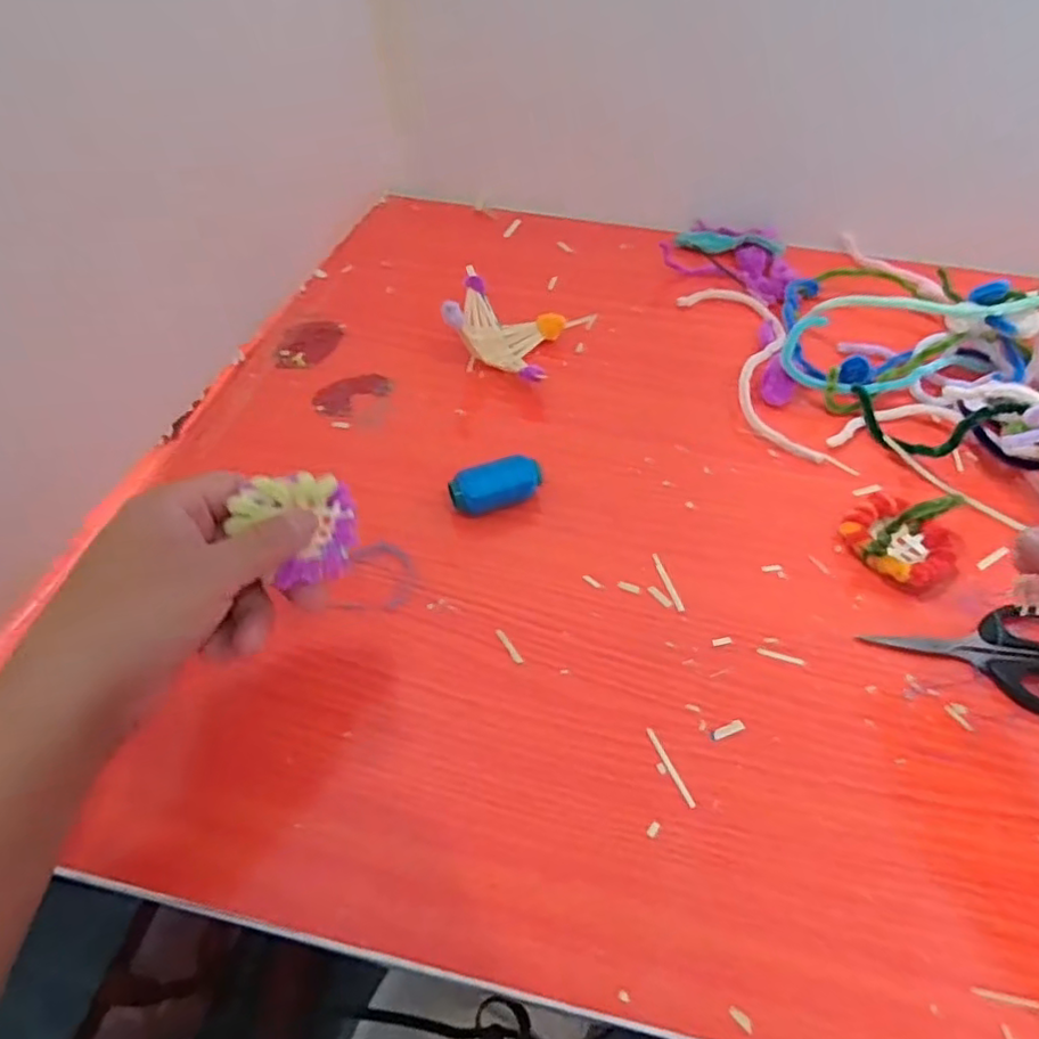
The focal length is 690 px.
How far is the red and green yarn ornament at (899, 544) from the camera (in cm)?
39.5
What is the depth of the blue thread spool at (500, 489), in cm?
41.4
